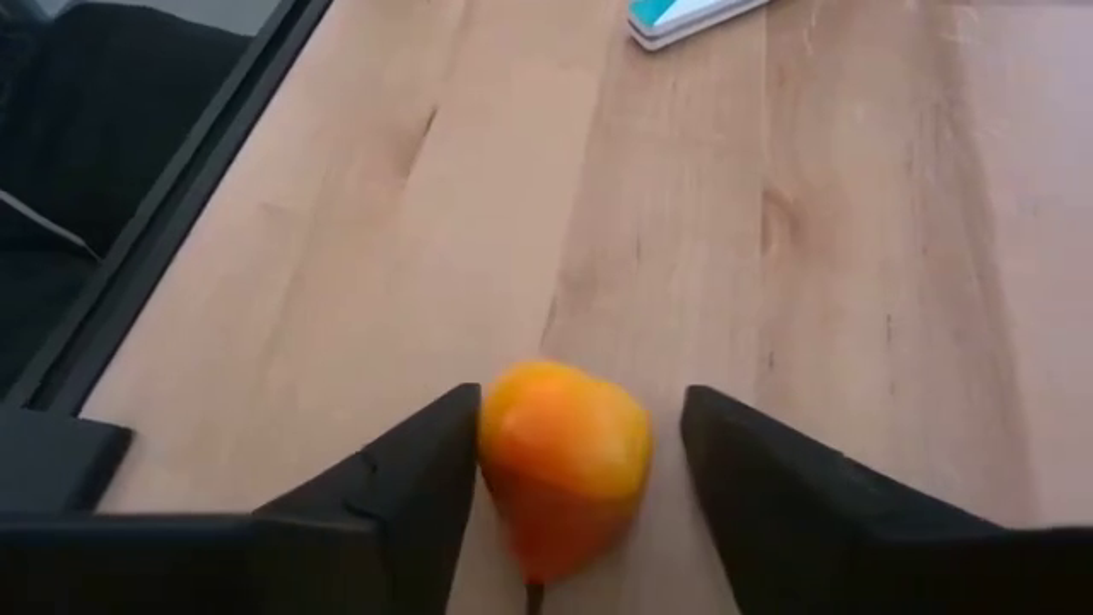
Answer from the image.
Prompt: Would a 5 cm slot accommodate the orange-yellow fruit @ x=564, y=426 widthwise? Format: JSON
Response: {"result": true}

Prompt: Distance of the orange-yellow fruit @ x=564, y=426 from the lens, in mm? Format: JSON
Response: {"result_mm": 91}

